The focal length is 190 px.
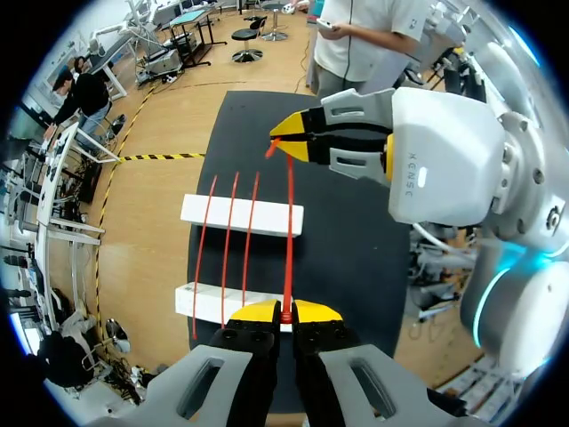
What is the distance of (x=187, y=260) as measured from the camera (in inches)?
46.77

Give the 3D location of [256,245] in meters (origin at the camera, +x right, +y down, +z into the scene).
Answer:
(-0.088, 0.068, 0.502)

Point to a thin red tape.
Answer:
(290, 231)

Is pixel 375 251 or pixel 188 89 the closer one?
pixel 375 251

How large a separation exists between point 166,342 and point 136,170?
151.7 cm

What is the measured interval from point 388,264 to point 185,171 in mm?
1470

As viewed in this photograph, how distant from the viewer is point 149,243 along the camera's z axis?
1178 mm

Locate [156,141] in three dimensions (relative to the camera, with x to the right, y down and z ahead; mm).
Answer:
(-1234, -726, 1316)

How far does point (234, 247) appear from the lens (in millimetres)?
494

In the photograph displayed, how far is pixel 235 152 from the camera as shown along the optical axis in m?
0.54

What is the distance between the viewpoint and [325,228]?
52.3 centimetres

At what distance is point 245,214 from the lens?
1.310 feet

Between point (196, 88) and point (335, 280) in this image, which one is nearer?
point (335, 280)

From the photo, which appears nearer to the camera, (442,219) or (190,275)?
(442,219)

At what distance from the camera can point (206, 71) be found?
149.6cm

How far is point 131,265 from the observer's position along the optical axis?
44.38 inches

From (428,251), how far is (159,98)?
9.585 ft

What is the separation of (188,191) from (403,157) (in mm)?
1459
